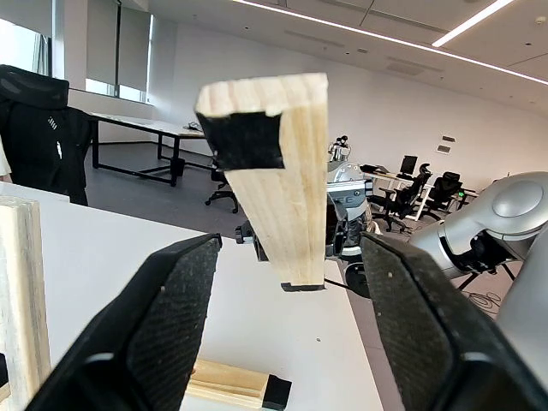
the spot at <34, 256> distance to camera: 0.159 m
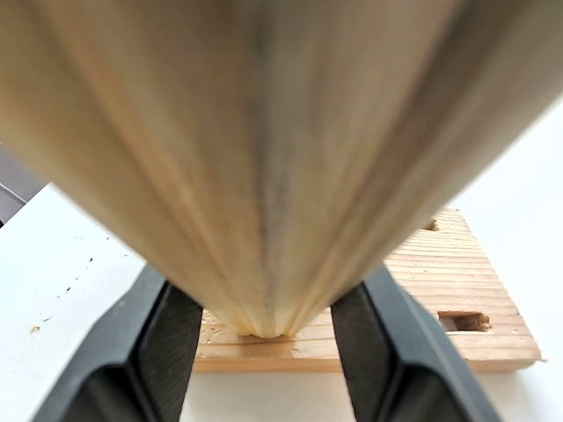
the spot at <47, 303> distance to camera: 0.156 m
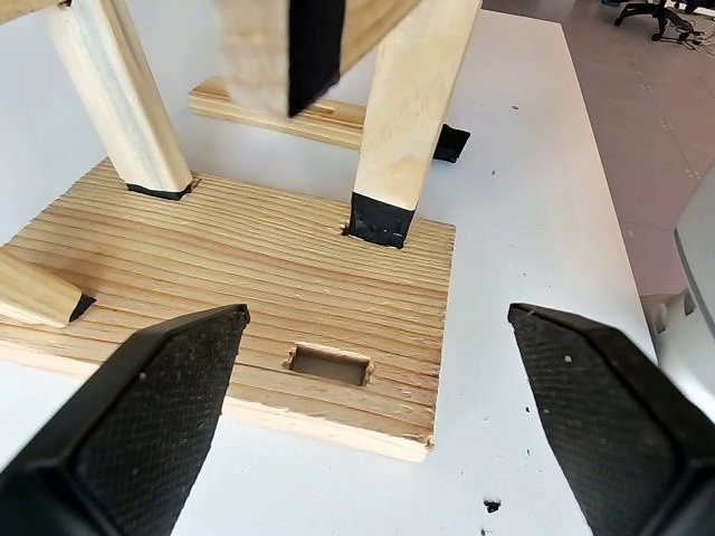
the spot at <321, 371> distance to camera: 0.161 m
